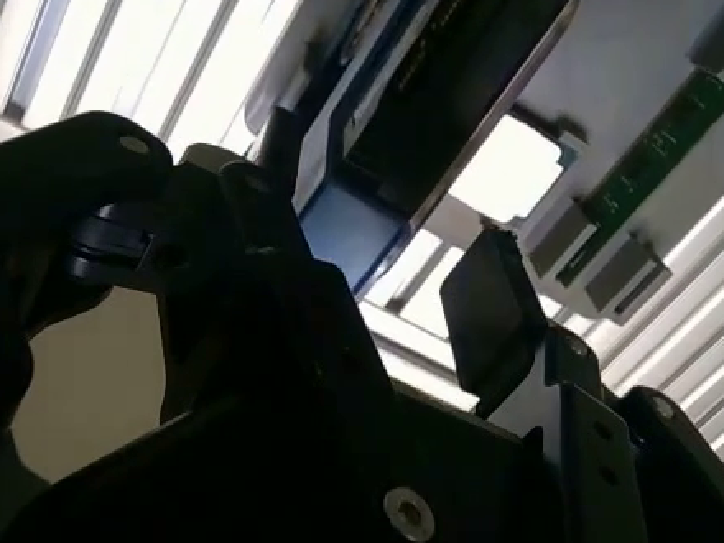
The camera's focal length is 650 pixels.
Query: Say the depth of pixel (344, 150).
A: 251 mm
B: 130 mm
Result: B
Query: Estimate depth: pixel (529, 446).
A: 91 mm
B: 152 mm
Result: A
Query: Taking depth into account, what's the distance between pixel (529, 446) and pixel (344, 456)?
A: 35 mm
B: 59 mm
Result: A
Query: Depth reading at pixel (410, 400)?
A: 86 mm
B: 176 mm
Result: A
Query: What is the distance between the camera and pixel (199, 125)?
A: 284 mm
B: 584 mm
Result: A
